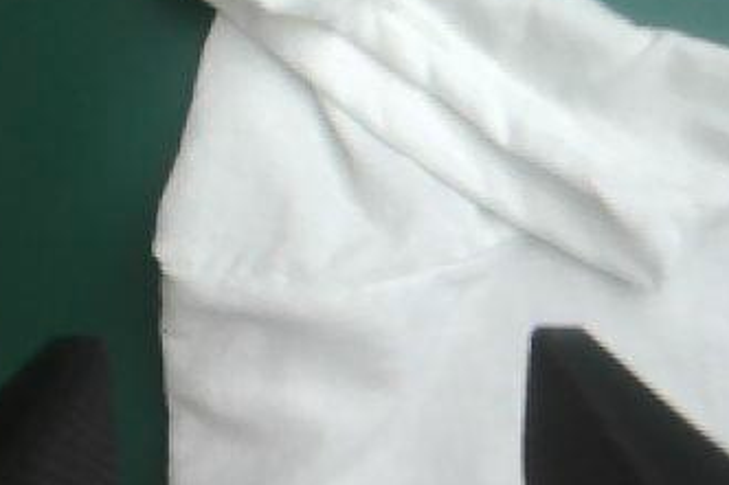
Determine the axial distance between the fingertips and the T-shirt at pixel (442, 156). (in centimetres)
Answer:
15.7 centimetres
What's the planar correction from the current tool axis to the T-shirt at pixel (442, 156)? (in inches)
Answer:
right: 1.3 inches, then down: 1.4 inches
